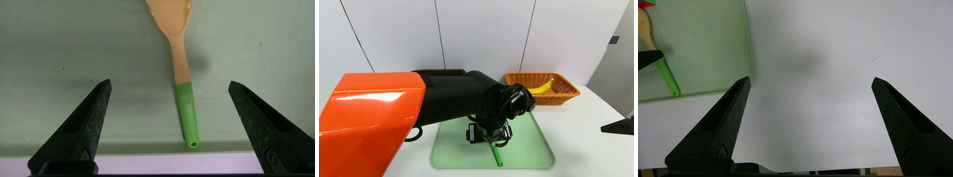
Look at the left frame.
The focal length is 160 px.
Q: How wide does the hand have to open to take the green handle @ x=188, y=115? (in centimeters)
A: 1.4
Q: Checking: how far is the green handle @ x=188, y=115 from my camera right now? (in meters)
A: 0.151
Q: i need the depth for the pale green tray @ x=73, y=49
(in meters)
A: 0.135
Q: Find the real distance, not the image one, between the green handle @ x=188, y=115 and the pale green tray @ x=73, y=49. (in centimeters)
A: 11.8
